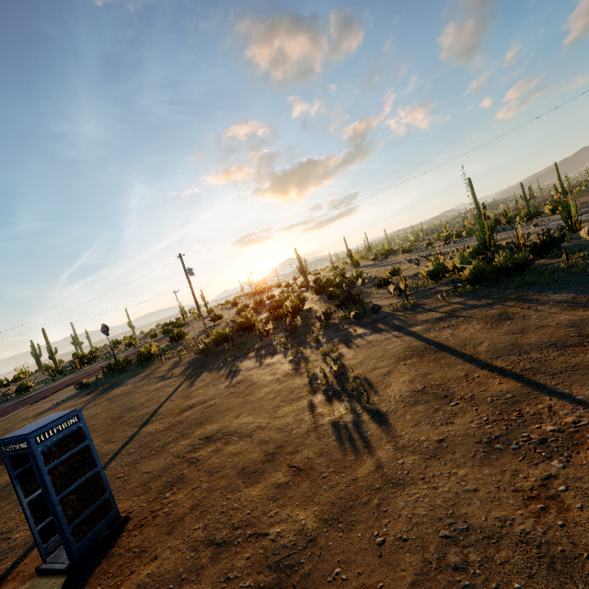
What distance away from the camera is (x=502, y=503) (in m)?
4.12

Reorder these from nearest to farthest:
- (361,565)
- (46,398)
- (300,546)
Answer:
1. (361,565)
2. (300,546)
3. (46,398)

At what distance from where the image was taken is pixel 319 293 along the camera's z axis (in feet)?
125

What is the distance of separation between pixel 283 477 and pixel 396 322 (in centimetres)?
1074

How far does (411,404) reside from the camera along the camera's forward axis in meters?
7.36

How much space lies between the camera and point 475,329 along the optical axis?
10.8 m

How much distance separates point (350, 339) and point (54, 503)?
39.7ft

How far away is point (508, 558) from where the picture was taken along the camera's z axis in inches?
136

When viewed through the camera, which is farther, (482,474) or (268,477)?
(268,477)

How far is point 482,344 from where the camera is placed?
948 cm

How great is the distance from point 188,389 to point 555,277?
18382 mm

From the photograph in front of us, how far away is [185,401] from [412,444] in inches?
421

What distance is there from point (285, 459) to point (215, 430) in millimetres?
3646

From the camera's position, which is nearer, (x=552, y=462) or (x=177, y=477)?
(x=552, y=462)

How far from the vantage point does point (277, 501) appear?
18.4 ft

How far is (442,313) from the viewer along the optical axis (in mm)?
14281

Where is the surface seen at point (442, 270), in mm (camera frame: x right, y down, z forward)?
(11074, -1828, 22078)

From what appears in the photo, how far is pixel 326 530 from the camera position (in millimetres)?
4656

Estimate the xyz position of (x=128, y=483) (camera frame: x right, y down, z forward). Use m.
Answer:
(-4.49, 5.12, 7.97)

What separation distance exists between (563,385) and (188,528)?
8174 mm

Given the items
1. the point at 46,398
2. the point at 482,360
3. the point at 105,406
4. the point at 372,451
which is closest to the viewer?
the point at 372,451

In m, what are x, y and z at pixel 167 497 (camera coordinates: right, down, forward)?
(-2.94, 4.72, 6.84)

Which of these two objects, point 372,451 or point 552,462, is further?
point 372,451
